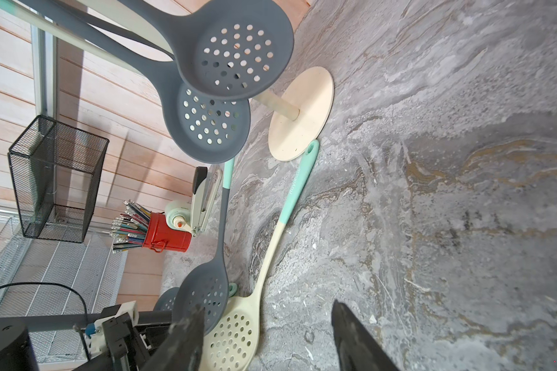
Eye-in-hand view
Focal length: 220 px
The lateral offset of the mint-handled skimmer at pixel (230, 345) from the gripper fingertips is 5.7 centimetres to the left.
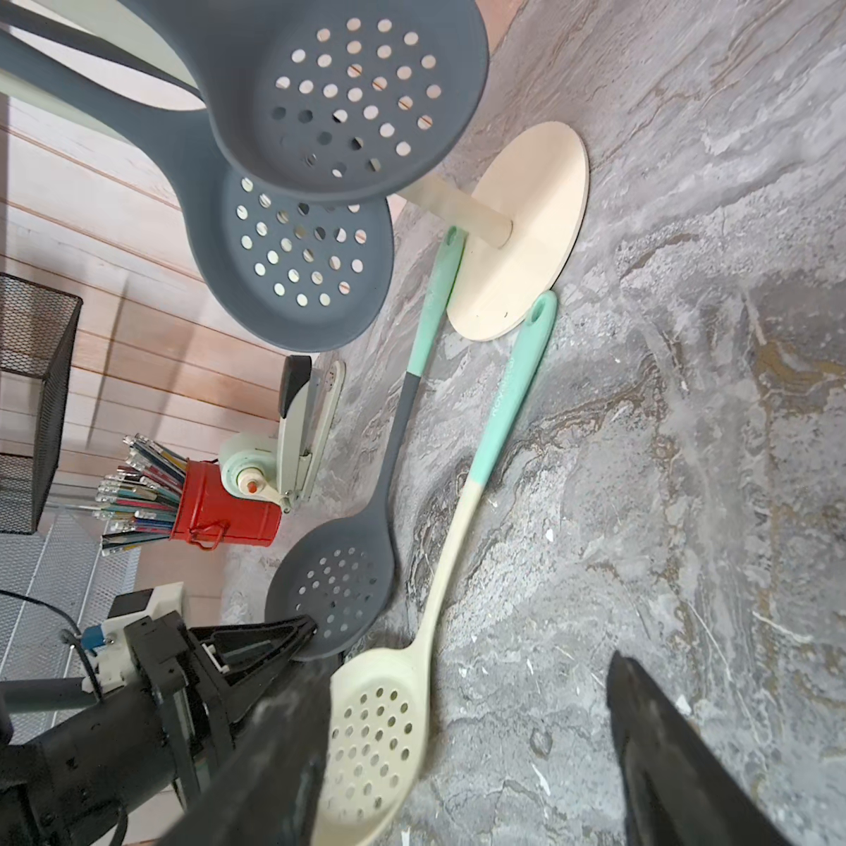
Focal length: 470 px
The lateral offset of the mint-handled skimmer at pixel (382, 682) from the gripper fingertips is 6.2 centimetres to the left.
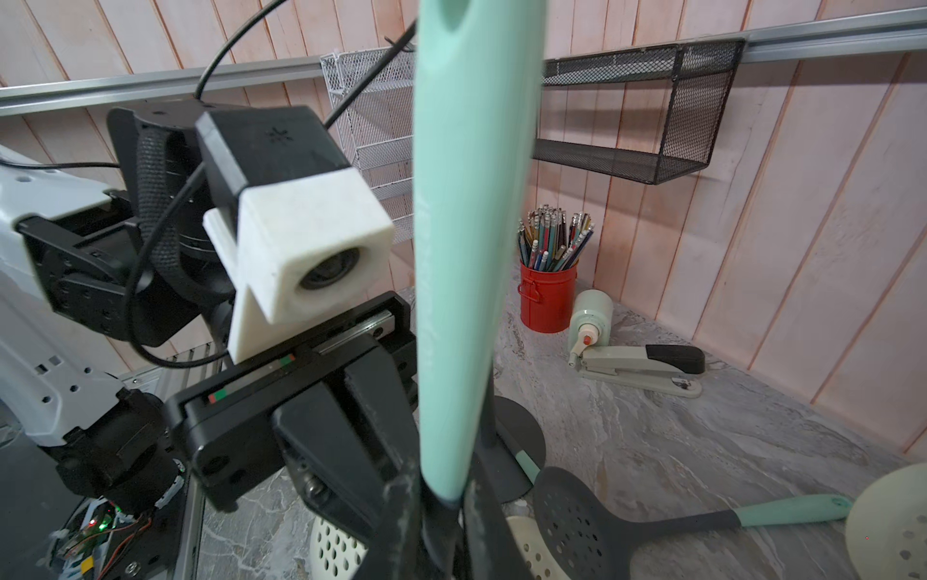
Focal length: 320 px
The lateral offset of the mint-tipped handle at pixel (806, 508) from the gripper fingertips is 35.4 centimetres to the right.
